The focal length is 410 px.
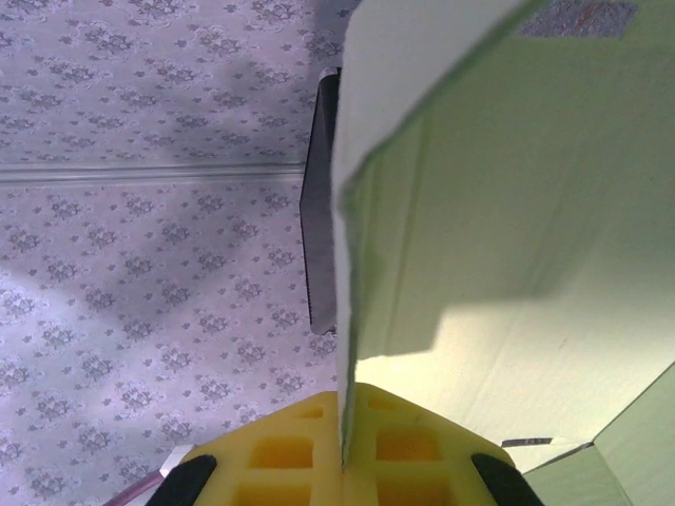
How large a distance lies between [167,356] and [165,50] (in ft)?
1.61

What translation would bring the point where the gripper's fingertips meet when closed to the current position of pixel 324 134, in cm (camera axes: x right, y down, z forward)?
(-1.3, -13.6, 25.3)

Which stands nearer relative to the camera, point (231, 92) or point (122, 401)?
point (231, 92)

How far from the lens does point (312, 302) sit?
1.730 ft

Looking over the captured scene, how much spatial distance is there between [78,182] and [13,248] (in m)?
0.16

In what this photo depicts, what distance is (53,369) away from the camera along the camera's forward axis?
0.69 metres

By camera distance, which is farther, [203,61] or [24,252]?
[24,252]

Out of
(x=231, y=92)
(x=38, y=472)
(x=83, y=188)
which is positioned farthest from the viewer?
(x=83, y=188)

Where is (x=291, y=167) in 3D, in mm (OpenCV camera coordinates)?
(-96, -175, 834)

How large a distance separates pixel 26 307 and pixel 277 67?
59.3cm

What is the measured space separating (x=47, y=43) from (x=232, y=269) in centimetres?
43.0

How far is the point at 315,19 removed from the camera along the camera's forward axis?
0.49 metres

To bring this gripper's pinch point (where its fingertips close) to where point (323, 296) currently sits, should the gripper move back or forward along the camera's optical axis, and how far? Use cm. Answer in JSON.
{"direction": "forward", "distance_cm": 33.4}

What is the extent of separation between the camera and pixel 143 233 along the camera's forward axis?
76.9 cm

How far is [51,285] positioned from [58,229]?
104 mm

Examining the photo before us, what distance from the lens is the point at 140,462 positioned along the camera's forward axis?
2.207 ft

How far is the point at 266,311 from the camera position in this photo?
767 mm

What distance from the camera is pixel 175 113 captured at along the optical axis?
0.64m

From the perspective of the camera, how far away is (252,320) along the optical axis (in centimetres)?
75.9

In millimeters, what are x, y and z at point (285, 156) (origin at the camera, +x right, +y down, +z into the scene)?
(-107, -193, 818)

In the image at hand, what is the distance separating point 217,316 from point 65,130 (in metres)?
0.39

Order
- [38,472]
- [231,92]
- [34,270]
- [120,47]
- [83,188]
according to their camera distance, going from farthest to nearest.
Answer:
[83,188]
[34,270]
[38,472]
[231,92]
[120,47]

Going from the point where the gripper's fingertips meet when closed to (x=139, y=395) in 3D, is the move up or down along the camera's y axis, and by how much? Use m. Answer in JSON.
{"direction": "down", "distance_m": 0.208}

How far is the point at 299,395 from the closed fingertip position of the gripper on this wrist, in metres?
0.68

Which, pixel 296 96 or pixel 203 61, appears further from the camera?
pixel 296 96

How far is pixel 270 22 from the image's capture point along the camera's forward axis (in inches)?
19.20

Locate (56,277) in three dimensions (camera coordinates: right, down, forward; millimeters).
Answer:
(-503, 43, 727)
